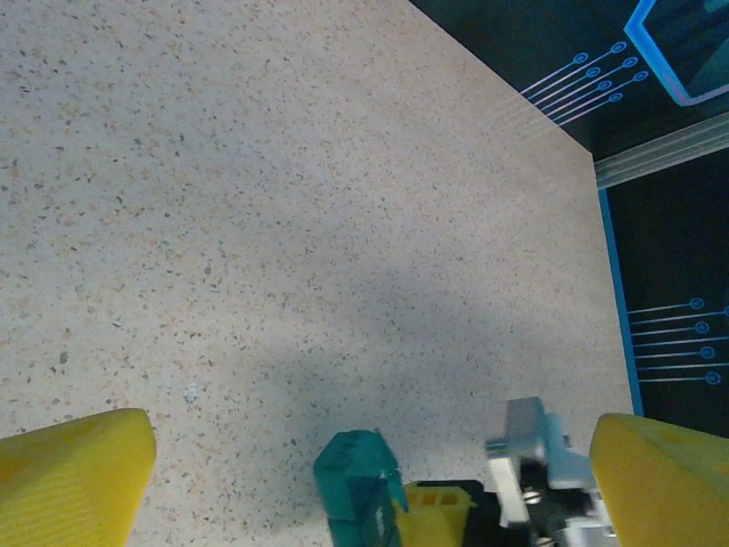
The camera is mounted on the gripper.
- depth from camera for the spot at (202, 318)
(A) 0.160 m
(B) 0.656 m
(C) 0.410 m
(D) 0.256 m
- (D)
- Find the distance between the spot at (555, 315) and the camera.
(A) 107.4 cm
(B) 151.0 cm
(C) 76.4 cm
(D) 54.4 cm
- (D)
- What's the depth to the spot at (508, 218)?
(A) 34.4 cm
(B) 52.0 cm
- (B)
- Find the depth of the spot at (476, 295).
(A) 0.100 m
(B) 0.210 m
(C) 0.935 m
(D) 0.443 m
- (D)
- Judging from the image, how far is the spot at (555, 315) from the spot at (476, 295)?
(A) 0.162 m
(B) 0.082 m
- (A)
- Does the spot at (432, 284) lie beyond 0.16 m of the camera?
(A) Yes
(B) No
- (A)
